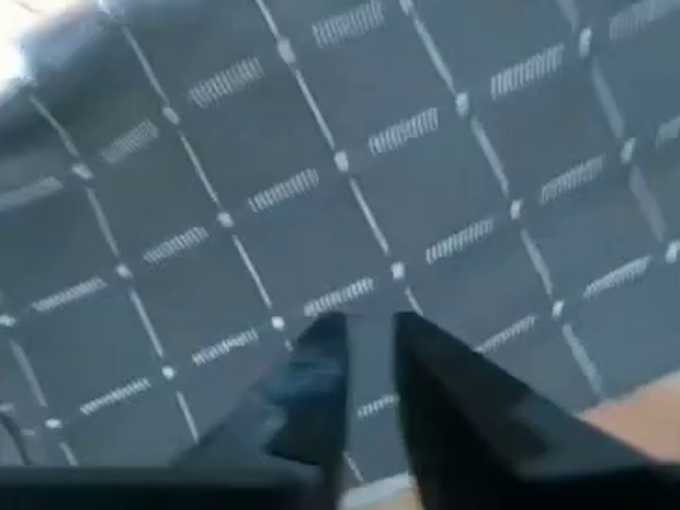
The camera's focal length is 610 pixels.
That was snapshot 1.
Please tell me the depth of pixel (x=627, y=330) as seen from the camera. 17.4 centimeters or so.
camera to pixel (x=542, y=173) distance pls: Pixel (x=542, y=173) sits about 16.8 centimeters away.
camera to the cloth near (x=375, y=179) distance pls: The camera is 16.9 centimeters from the cloth near (x=375, y=179).
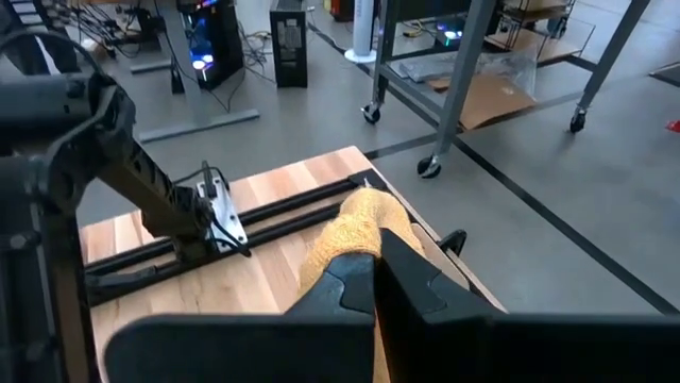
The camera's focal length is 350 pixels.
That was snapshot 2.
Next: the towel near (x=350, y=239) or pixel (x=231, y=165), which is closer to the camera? The towel near (x=350, y=239), by the look of it.
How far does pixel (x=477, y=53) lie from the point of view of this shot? About 140.6 centimeters.
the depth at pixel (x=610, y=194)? It's 186.2 centimeters away.
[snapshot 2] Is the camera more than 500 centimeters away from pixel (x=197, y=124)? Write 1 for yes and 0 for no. 0
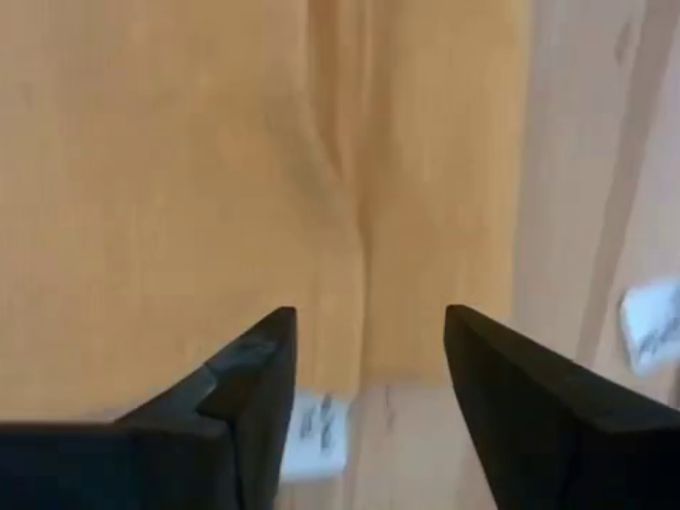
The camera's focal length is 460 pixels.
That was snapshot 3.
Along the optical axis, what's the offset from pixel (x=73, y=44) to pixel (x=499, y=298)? By about 4.1 centimeters.
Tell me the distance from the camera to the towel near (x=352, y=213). Around 16.5 centimeters.
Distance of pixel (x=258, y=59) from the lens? I'd say 14.9 centimeters.
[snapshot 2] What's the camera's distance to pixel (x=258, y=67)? Looks like 284.8 centimeters.
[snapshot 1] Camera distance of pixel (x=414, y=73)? Its depth is about 16.3 centimeters.
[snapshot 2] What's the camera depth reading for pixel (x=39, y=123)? I'd estimate 25.2 centimeters.
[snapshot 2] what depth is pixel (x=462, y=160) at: That's 203.3 centimeters.
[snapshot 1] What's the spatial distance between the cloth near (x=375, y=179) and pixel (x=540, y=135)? About 4.7 centimeters, straight-line.
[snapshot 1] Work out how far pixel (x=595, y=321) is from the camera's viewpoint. It's roughly 17.4 centimeters from the lens.
